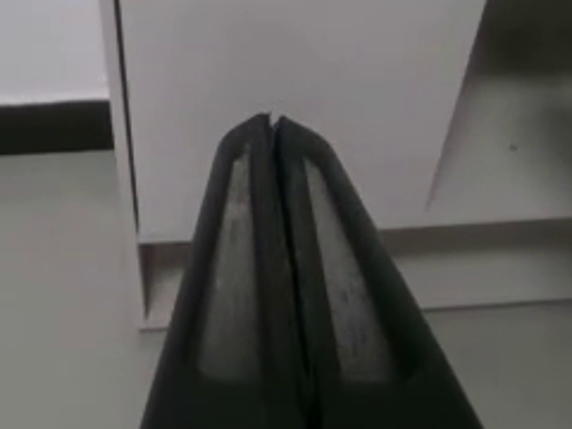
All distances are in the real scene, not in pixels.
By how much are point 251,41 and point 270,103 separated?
2.44 inches

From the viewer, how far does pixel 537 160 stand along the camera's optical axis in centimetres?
80.3

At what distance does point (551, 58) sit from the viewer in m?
0.89

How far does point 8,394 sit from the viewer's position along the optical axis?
2.452 ft

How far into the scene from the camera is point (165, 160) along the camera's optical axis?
0.63m

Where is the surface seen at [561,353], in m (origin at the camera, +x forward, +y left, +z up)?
(0.859, -0.287, -0.147)

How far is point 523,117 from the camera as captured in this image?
0.83 meters

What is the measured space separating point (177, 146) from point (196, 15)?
124 mm

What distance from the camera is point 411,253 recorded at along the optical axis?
892 millimetres

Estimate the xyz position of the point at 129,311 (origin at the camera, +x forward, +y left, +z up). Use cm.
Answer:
(81.8, 17.1, -10.3)

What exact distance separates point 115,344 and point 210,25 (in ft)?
1.28

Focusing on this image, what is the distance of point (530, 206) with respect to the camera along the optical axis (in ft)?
2.52

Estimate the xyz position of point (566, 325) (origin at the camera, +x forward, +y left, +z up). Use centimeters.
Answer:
(88.0, -30.0, -11.9)

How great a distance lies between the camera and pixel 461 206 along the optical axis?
0.76 m

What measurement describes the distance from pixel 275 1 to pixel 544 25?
490 millimetres

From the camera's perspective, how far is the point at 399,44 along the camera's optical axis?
0.59m

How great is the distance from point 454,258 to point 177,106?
0.43m
